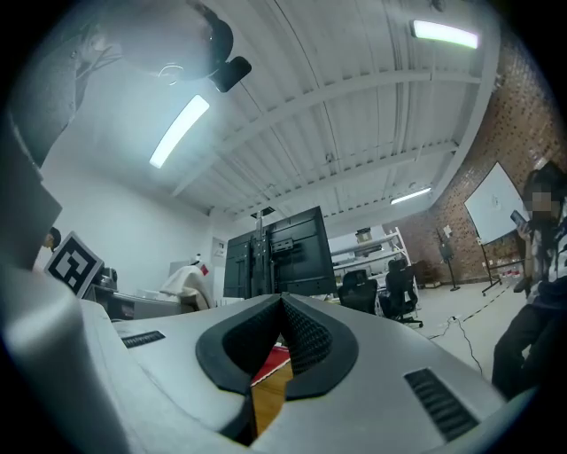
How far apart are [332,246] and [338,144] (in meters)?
2.825

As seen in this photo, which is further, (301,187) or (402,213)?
(402,213)

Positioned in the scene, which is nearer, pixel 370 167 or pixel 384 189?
pixel 370 167

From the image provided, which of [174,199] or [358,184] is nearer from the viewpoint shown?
[174,199]

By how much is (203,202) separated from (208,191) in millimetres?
438

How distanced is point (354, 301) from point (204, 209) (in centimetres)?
335.4

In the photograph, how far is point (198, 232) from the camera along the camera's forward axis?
2.547 meters

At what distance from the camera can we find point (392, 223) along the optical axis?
3.565 meters

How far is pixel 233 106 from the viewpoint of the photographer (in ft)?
4.185

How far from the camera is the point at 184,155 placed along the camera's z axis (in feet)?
5.634

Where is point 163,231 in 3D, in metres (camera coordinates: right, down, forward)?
(-2.125, 0.093, 1.914)

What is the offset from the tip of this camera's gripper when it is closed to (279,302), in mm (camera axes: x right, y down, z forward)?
(4, 9, -6)

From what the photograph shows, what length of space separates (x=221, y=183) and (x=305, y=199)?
6.209ft

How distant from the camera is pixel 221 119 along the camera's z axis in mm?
1386

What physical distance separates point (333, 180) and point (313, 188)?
1.439 ft

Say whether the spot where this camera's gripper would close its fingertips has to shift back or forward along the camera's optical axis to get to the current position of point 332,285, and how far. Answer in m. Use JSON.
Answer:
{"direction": "forward", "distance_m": 0.730}

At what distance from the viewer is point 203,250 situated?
99.11 inches

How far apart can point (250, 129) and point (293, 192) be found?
5.153 feet

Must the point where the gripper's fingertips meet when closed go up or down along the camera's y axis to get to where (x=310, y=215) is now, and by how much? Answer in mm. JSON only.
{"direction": "up", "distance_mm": 154}

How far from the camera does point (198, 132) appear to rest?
146.5 cm

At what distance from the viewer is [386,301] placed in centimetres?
183.6

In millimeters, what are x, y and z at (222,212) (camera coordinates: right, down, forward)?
(-1499, -355, 3155)

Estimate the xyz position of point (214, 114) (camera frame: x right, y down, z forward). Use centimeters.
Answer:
(-87.4, -143.3, 131.0)

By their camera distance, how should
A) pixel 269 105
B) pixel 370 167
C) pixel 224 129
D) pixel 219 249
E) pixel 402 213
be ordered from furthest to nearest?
pixel 402 213
pixel 219 249
pixel 370 167
pixel 224 129
pixel 269 105

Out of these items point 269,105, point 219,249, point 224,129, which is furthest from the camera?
point 219,249

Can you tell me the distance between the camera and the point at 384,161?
2089 mm

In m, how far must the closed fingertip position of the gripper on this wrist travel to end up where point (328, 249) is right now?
0.938
